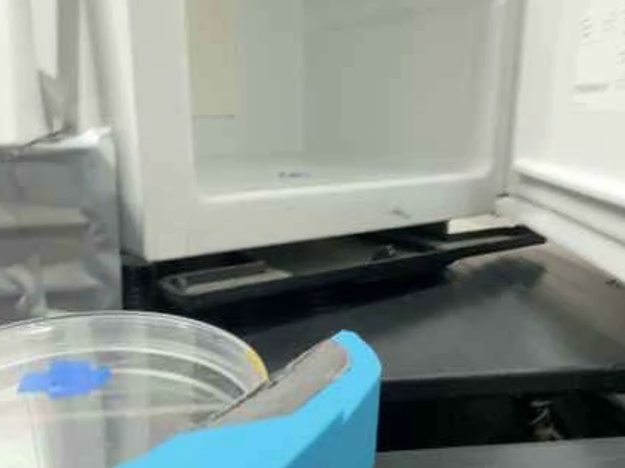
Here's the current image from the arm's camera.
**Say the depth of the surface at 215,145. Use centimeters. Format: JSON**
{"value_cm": 71.3}

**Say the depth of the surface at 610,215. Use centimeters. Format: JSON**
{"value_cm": 34.7}

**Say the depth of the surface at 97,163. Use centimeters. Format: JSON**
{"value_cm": 34.6}

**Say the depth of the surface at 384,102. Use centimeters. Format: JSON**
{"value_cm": 65.2}

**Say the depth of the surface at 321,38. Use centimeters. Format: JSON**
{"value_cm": 72.5}

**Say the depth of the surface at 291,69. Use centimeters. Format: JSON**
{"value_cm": 74.5}

